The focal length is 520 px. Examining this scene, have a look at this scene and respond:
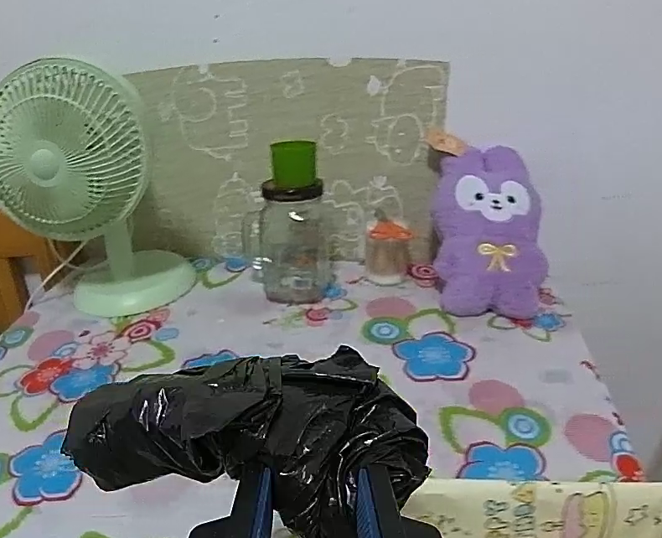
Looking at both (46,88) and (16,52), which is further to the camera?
(16,52)

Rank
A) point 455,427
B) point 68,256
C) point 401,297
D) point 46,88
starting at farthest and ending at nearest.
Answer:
point 68,256
point 401,297
point 46,88
point 455,427

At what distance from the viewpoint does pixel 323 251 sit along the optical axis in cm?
59.9

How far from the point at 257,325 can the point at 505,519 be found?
384mm

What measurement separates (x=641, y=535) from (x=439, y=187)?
0.474 meters

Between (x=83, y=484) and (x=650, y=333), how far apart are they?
0.807 m

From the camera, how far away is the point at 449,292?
582 mm

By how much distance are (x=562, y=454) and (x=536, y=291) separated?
0.244 meters

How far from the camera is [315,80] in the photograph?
0.641 m

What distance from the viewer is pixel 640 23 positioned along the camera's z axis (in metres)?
0.545

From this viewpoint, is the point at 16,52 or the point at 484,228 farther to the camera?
the point at 16,52

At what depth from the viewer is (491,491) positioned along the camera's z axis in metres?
0.224

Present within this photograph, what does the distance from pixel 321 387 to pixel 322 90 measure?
584mm

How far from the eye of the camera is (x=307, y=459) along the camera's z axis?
11.1 centimetres

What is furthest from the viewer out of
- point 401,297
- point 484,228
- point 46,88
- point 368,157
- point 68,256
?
point 68,256

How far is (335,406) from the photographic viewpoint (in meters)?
0.119

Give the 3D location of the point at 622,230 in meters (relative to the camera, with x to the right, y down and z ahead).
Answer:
(0.419, -0.070, 0.663)

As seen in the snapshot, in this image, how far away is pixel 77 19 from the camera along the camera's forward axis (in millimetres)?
624

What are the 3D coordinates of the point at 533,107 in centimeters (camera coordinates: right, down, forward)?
(26.2, -21.8, 61.9)

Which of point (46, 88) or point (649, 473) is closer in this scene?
point (46, 88)

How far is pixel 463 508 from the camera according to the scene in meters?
0.226

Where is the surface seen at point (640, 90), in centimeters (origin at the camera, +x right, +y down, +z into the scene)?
(41.6, -25.9, 58.2)

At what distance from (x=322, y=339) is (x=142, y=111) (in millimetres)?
304
